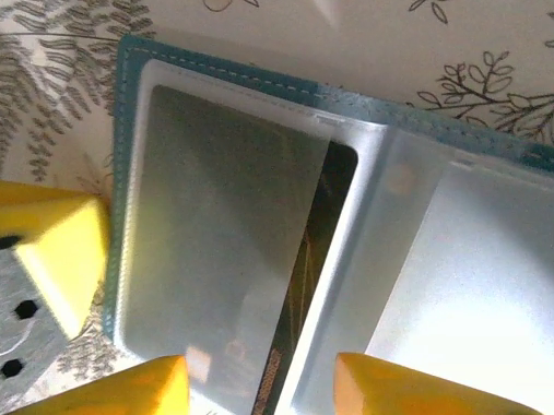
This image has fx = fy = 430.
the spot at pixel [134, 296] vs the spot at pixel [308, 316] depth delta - 0.023 meters
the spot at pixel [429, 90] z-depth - 0.092 meters
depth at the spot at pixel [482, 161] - 0.086 meters
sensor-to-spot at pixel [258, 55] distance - 0.105 meters
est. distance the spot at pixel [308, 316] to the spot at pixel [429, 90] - 0.060 meters
